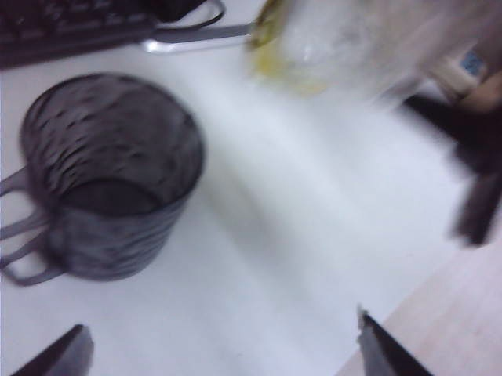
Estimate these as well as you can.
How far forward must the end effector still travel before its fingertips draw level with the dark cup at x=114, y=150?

~14.7 centimetres.

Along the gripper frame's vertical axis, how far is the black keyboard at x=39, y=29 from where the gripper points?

5.5 centimetres up.

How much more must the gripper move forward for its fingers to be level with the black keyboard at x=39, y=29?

~21.7 centimetres.

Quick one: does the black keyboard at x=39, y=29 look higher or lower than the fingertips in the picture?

Higher.

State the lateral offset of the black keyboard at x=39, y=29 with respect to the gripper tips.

15.1 centimetres left.

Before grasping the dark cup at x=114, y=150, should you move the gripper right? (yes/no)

No.

